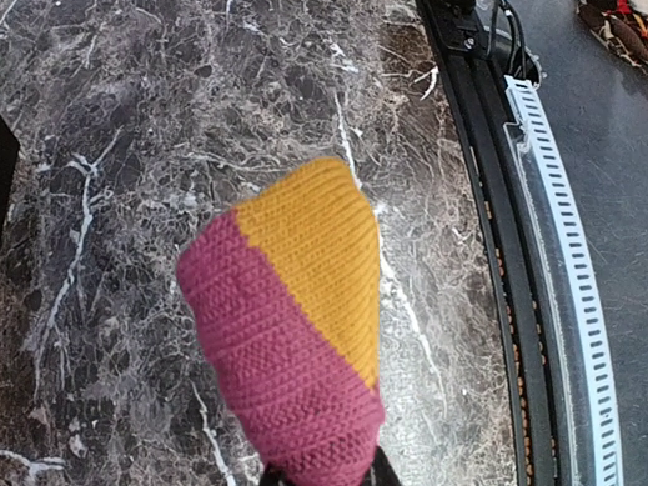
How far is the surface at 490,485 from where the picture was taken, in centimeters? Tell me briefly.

The surface at 490,485 lies at roughly 28.4 centimeters from the camera.

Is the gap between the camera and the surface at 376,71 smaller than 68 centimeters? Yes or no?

yes

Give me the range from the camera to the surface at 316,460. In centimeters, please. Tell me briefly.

The surface at 316,460 lies at roughly 7.3 centimeters from the camera.

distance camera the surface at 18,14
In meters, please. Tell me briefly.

Seen from the camera, the surface at 18,14 lies at a depth of 0.358 meters.

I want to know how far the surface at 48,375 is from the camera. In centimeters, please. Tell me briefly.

Along the camera's viewing axis, the surface at 48,375 is 25.4 centimeters out.

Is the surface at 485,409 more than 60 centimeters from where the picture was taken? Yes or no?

no

